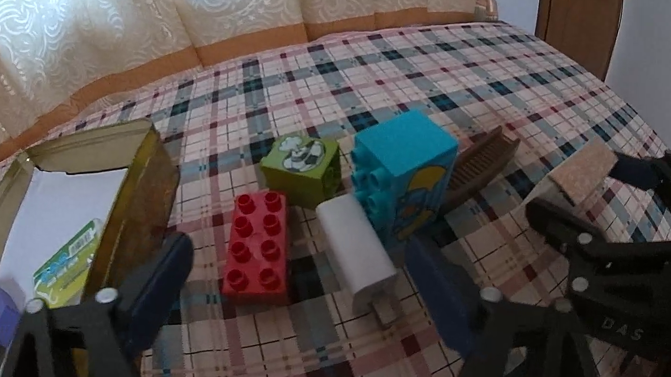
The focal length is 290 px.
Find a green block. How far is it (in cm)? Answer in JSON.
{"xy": [302, 171], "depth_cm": 16.0}
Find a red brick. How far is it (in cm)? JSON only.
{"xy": [259, 249], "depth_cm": 14.0}
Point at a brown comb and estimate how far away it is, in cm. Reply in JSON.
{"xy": [481, 169], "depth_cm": 15.9}
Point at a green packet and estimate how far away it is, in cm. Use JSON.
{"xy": [68, 265], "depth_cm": 12.3}
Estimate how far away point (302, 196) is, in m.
0.17
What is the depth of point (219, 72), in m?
0.34
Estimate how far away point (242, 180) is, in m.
0.20
